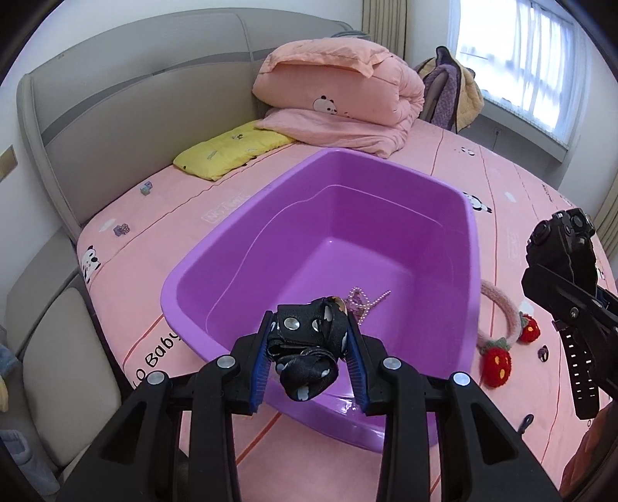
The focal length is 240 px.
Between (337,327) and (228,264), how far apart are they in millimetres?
172

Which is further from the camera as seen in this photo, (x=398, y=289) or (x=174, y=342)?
(x=398, y=289)

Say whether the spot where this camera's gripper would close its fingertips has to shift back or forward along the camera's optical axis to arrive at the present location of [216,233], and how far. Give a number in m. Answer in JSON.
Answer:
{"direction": "forward", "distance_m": 0.087}

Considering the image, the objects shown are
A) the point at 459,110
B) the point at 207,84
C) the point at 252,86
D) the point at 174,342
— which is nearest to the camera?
the point at 174,342

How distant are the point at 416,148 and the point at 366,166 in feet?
2.382

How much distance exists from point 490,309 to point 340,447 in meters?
0.380

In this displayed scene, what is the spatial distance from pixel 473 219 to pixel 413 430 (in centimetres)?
30.3

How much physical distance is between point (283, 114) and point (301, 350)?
3.073 ft

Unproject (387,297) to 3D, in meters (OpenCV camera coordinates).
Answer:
(0.135, 0.068, 0.394)

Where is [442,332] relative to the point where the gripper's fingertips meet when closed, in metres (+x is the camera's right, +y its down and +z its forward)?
(0.134, 0.040, 0.073)

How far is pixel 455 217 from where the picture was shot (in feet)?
1.009

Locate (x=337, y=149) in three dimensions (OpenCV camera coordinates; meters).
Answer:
(0.045, -0.181, 0.363)

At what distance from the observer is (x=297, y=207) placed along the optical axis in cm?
33.8

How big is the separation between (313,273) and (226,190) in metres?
0.367

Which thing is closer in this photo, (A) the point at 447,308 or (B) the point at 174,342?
(A) the point at 447,308

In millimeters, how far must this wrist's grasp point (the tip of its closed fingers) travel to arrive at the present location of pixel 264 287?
208

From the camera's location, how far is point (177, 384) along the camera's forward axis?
0.068 m

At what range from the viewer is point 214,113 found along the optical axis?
74.5 centimetres

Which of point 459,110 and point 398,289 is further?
point 459,110

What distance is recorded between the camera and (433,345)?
0.209 meters

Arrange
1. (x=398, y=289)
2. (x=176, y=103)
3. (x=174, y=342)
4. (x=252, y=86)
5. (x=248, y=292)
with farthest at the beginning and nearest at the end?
(x=252, y=86)
(x=176, y=103)
(x=398, y=289)
(x=174, y=342)
(x=248, y=292)

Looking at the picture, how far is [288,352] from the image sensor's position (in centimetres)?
9.6

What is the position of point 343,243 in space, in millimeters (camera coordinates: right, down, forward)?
(68, -29, 475)

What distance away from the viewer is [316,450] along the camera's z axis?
22.9 cm

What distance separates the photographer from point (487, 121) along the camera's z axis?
176.3 cm

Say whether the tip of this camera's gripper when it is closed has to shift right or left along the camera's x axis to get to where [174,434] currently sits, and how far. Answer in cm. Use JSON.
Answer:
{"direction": "left", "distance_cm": 4.4}

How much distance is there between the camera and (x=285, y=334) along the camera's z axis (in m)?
0.098
